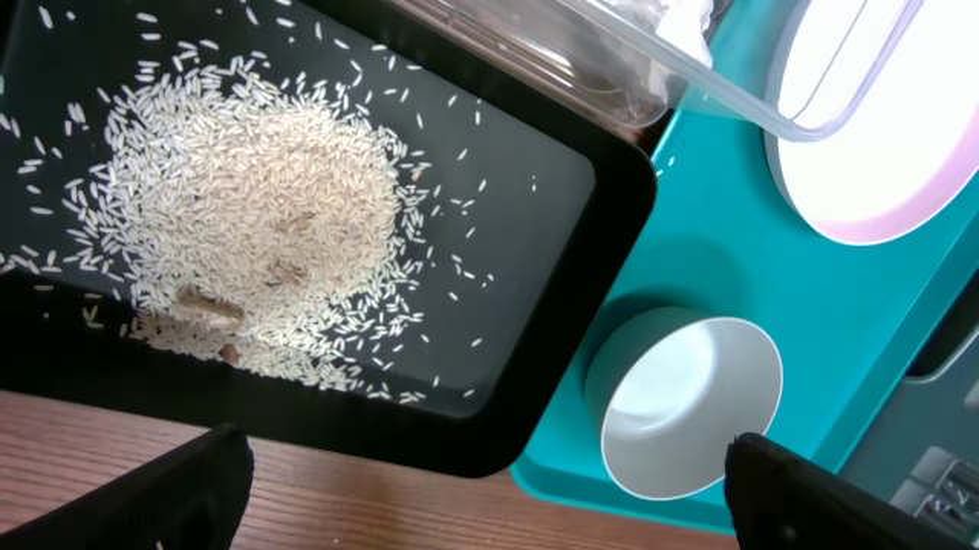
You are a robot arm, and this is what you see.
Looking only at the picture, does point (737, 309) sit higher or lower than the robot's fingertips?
higher
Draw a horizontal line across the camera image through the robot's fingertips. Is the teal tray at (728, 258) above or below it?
above
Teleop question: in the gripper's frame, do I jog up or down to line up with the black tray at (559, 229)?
down
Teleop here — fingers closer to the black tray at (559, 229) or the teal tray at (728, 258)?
black tray
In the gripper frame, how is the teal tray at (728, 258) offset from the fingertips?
right: 5.9 inches, down: 2.2 inches and forward: 8.5 inches
